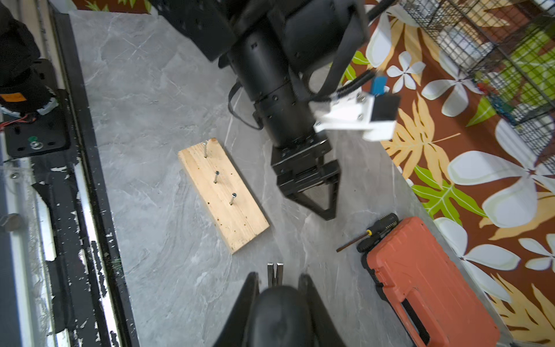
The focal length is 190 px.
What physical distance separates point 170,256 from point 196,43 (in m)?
0.306

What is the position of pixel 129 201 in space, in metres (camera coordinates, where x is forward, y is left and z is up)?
(0.340, 0.256, -0.047)

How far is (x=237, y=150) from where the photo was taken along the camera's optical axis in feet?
1.479

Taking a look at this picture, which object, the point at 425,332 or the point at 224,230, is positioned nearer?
the point at 224,230

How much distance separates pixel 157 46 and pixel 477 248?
98.0 cm

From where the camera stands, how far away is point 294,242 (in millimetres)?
406

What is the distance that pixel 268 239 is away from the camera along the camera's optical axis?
15.39 inches

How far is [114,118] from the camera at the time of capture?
1.282 ft

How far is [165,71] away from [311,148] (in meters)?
0.467

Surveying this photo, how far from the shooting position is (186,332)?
0.294 metres

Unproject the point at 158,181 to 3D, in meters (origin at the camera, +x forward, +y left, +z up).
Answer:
(0.370, 0.224, -0.014)

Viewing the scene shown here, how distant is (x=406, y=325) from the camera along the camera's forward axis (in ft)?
1.218

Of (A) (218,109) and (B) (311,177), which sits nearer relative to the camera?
(B) (311,177)

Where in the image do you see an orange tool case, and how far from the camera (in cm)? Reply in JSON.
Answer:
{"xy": [426, 279], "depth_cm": 40.3}

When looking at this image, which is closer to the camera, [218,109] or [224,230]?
[224,230]

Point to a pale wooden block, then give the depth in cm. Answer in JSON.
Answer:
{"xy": [222, 192], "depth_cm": 35.9}

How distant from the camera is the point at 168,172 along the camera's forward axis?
38.1 cm

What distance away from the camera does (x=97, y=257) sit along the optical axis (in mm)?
297

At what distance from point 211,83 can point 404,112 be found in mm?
554
